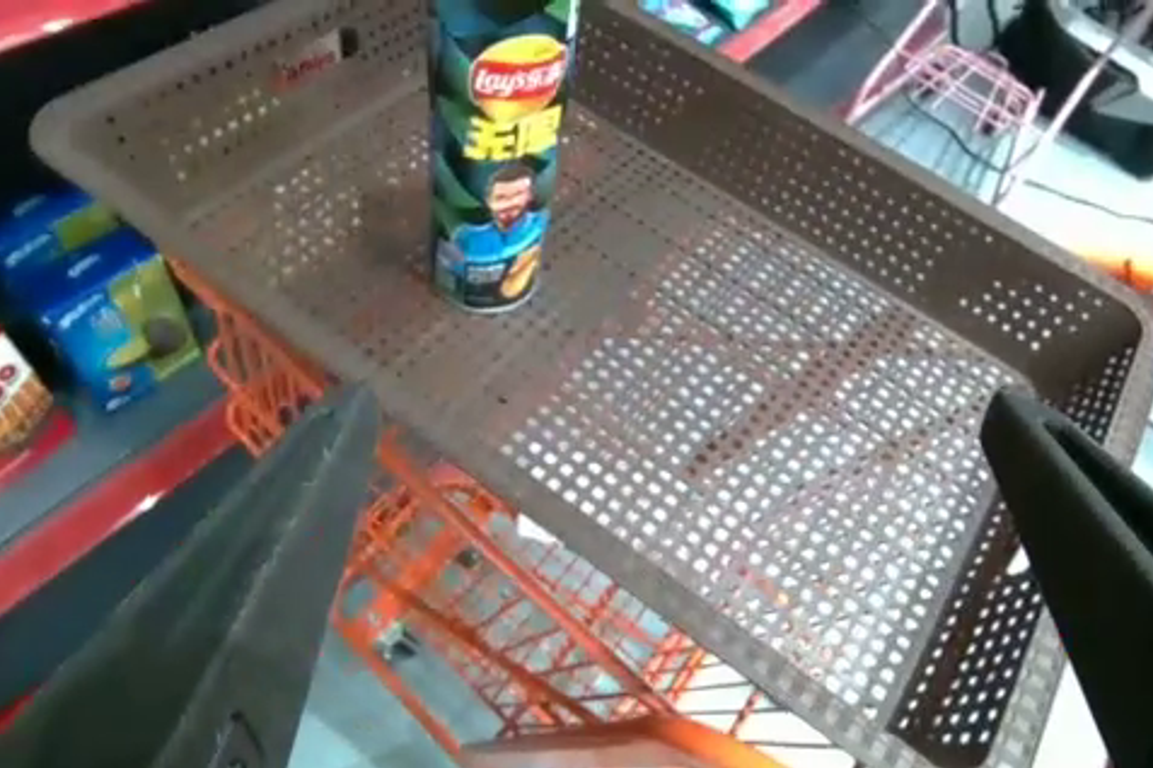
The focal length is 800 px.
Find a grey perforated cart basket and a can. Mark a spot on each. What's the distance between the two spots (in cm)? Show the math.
Grey perforated cart basket: at (716, 409), depth ≈ 46.9 cm
Can: at (501, 39), depth ≈ 32.1 cm
Offset across the image ≈ 17.8 cm
Depth offset = 46.9 - 32.1 = 14.8 cm
Distance = √(offset across the image² + depth offset²) = √(17.8² + 14.8²) = 23.1 cm
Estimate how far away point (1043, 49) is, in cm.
165.8
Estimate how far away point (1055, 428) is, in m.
0.11
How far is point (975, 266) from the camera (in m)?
0.50
